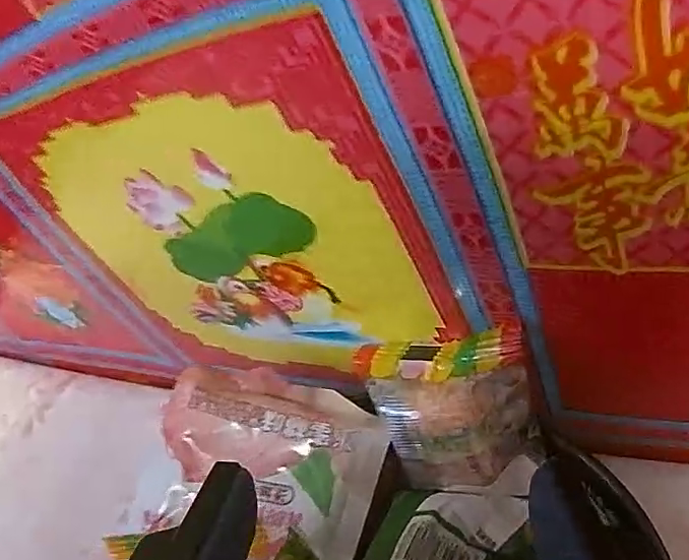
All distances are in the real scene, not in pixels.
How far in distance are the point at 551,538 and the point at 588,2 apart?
0.281 ft

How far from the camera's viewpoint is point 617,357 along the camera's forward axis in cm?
13.9

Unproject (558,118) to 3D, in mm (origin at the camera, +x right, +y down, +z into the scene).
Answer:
(34, -26, 93)

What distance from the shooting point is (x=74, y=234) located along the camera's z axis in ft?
0.627

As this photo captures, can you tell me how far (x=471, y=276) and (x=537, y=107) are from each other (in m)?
0.051

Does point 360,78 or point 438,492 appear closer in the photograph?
point 360,78

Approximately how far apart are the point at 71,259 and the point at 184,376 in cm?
6.3

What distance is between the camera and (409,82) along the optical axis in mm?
99

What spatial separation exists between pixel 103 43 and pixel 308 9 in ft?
0.160

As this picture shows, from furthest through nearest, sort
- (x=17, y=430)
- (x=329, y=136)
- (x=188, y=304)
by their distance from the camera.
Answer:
(x=17, y=430) > (x=188, y=304) > (x=329, y=136)

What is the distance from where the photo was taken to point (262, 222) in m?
0.149

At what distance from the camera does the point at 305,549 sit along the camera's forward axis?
5.24 inches

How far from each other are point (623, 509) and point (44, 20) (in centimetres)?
18.2

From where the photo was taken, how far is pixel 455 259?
0.439ft

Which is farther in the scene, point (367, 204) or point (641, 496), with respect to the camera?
point (641, 496)

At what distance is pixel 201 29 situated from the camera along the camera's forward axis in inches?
4.14

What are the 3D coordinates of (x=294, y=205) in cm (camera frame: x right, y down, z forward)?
(-1.1, -1.7, 13.9)

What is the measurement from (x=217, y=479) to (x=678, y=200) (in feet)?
0.317

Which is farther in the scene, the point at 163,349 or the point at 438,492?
the point at 163,349

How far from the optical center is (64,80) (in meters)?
0.129

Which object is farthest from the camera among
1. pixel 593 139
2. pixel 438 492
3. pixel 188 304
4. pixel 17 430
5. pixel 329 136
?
pixel 17 430

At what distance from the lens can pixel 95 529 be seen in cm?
23.3

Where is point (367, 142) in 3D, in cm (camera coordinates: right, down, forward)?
(0.4, -2.6, 11.5)
